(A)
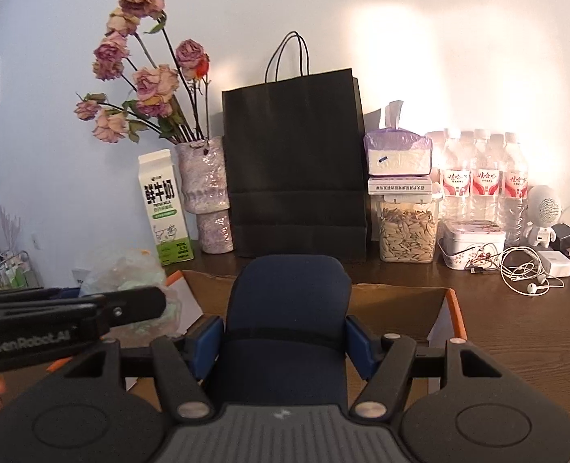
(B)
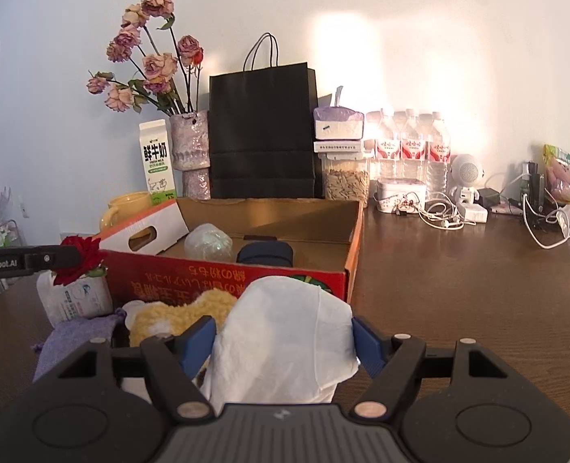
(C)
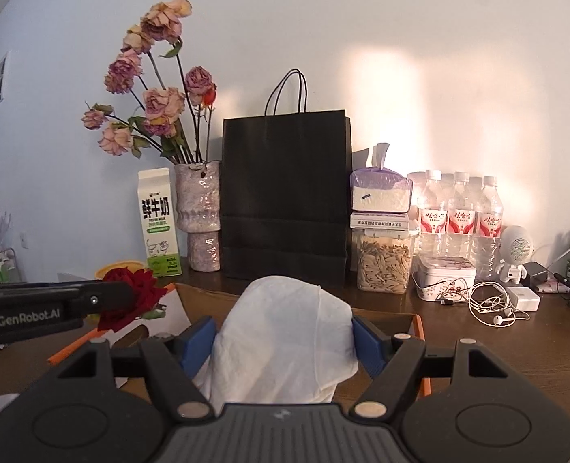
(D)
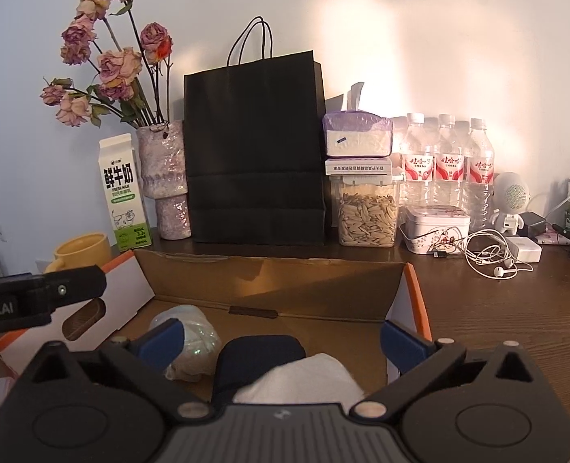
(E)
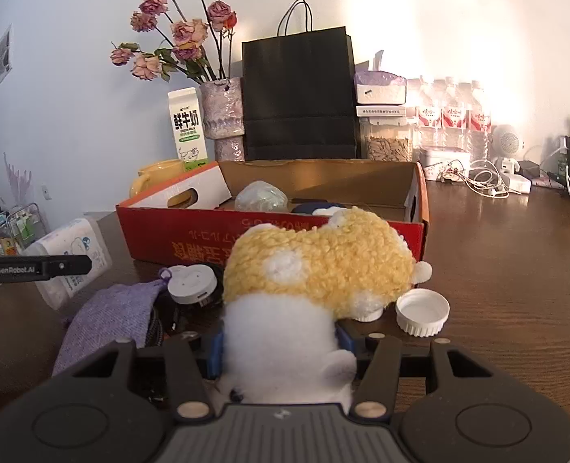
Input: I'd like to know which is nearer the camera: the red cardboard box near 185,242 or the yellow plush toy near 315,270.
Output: Pretty sure it's the yellow plush toy.
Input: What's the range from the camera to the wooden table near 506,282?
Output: The wooden table near 506,282 sits about 9 in away.
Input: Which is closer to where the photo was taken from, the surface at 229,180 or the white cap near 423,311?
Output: Should be the white cap near 423,311.
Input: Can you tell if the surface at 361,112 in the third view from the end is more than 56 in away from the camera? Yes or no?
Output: No
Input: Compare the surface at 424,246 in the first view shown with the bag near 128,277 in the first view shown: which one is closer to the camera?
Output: It looks like the bag near 128,277 in the first view shown is nearer.
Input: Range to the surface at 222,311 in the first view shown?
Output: About 15 in.
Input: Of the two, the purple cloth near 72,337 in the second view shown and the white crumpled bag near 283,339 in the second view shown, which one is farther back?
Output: The purple cloth lies farther out.
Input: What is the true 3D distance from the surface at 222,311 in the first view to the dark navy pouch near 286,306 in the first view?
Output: The distance is about 10 in.
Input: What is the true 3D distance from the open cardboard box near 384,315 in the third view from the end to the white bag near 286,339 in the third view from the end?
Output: Around 9 in, point to point.
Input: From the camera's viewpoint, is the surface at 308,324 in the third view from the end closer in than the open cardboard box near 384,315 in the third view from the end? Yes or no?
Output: Yes
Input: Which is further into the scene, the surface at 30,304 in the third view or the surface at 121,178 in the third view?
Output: My answer is the surface at 121,178 in the third view.
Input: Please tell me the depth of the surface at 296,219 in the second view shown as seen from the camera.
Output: Looks like 18 in.
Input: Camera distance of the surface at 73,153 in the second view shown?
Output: Approximately 38 in.
